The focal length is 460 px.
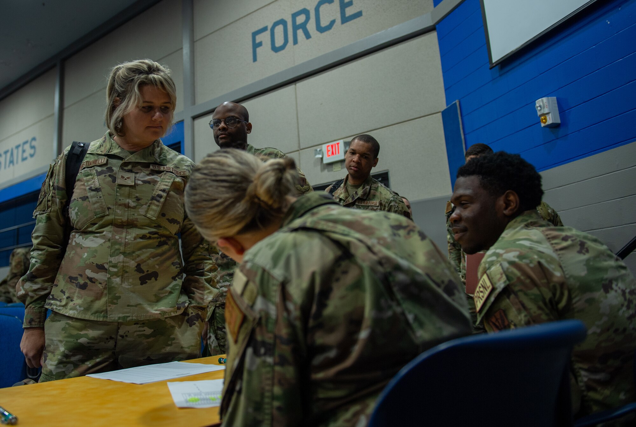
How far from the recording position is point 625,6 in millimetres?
2605

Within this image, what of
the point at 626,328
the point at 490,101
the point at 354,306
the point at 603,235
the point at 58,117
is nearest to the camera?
the point at 354,306

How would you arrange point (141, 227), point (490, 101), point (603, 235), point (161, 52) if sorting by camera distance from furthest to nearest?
point (161, 52) → point (490, 101) → point (603, 235) → point (141, 227)

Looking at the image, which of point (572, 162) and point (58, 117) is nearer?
point (572, 162)

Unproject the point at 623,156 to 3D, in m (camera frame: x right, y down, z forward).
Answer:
(1.77, -0.33, 2.65)

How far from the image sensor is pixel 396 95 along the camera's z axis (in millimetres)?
4172

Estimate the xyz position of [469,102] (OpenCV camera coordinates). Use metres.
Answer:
(1.21, -0.89, 3.67)

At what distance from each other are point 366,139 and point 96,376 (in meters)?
2.44

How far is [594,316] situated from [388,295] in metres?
0.71

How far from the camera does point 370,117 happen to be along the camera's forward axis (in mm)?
4309

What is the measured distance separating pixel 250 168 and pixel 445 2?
11.9ft

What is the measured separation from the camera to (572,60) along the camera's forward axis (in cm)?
290

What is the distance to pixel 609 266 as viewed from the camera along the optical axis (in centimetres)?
115

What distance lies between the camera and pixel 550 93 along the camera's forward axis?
3.04 m

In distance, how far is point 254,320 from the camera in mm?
666

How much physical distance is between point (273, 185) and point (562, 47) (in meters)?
2.91

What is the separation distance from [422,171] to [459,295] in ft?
10.9

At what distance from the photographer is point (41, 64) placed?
7855mm

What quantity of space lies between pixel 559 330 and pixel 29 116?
9438 millimetres

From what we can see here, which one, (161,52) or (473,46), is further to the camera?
(161,52)

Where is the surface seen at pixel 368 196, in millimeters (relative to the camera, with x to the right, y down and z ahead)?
(345, -115, 3139)

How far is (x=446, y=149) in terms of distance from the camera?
3863mm
